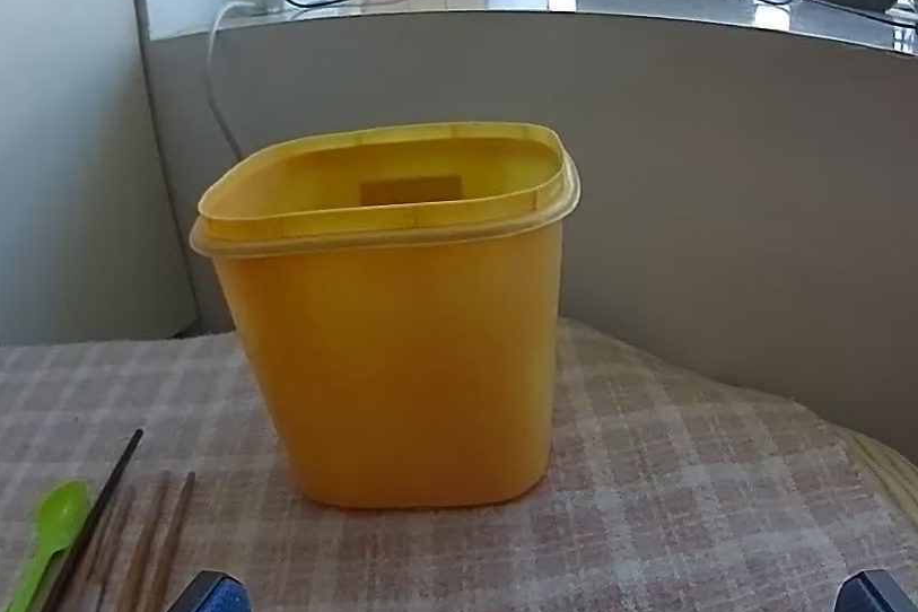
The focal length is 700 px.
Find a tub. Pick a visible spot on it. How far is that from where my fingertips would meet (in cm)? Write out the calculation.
Where the fingertips would meet: at (550, 565), depth ≈ 12.9 cm
Tub: at (411, 314), depth ≈ 23.2 cm
Ahead = object depth - fingertip depth = 23.2 - 12.9 = 10.3 cm
Right of the fingertips ≈ -4.6 cm
Down from the fingertips ≈ -5.6 cm
Total distance = sqrt(ahead^2 + right^2 + down^2) = sqrt(10.3^2 + (-4.6)^2 + (-5.6)^2) = 12.6 cm
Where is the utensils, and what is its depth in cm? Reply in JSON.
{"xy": [38, 585], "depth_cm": 24.1}
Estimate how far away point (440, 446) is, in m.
0.272
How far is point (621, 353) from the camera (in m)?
0.401
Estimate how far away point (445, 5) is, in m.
0.454
